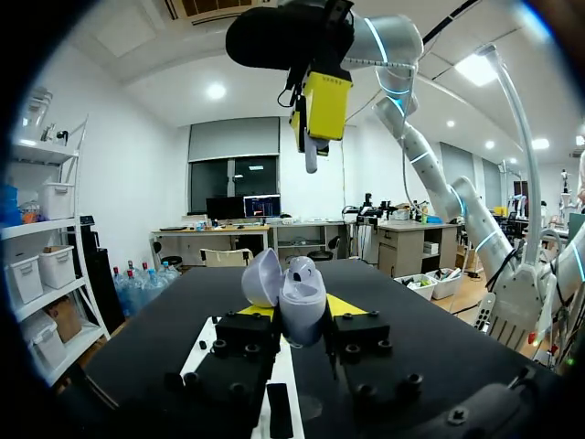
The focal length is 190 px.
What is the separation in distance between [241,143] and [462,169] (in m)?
4.51

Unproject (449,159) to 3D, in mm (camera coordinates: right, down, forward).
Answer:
(3110, -1343, 3004)

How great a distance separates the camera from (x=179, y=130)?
2545 mm

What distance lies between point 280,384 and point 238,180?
9.740 ft

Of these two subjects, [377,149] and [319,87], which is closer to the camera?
[319,87]

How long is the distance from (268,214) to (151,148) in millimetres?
1945

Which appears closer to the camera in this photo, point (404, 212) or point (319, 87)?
point (319, 87)

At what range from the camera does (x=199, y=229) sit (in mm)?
2085

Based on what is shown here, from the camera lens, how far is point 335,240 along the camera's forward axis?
6.579 ft

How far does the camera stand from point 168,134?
2.27 meters

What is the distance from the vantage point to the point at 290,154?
280.9cm

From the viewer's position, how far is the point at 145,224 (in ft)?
6.17

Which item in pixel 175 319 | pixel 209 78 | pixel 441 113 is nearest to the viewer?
pixel 175 319

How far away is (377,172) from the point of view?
2.83 meters

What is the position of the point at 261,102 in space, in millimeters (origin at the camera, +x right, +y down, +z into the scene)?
(-550, -1679, 2267)

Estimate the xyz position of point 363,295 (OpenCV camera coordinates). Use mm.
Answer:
(151, 176, 429)

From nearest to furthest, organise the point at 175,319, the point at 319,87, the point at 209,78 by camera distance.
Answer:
the point at 319,87 < the point at 175,319 < the point at 209,78

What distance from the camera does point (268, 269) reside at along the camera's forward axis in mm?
103

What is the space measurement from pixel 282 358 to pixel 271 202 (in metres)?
2.35

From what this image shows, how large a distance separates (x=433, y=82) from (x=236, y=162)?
3.02m

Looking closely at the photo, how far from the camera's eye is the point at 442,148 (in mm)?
2984

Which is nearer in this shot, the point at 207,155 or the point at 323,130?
the point at 323,130

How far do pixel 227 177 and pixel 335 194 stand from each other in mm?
1695
